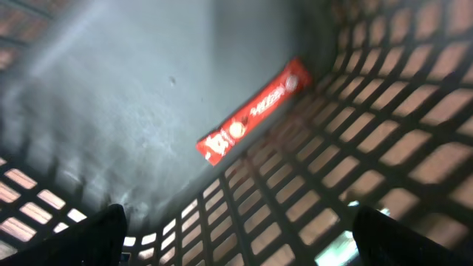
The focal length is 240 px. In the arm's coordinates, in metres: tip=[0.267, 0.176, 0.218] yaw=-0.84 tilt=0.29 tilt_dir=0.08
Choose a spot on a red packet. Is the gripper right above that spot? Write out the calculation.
Red packet: pixel (214, 146)
Going straight down, the gripper lands at: (207, 124)
Offset right in the image ≈ 0.007 m
Offset up in the image ≈ -0.027 m
Image right, in the arm's axes = (cos(yaw), sin(yaw)) = (cos(-0.84), sin(-0.84)) = (0.667, -0.745)
Image up, in the arm's axes = (-sin(yaw), cos(yaw)) = (0.745, 0.667)
Move = offset right * image right + offset up * image up = 0.007 * (0.667, -0.745) + (-0.027) * (0.745, 0.667) = (-0.015, -0.023) m
Target = tip + move = (0.267, 0.176) + (-0.015, -0.023) = (0.252, 0.153) m
Length of the move = sqrt((-0.015)^2 + (-0.023)^2) = 0.027 m
Lined up (within 0.02 m)? 0.027 >= 0.02, so no
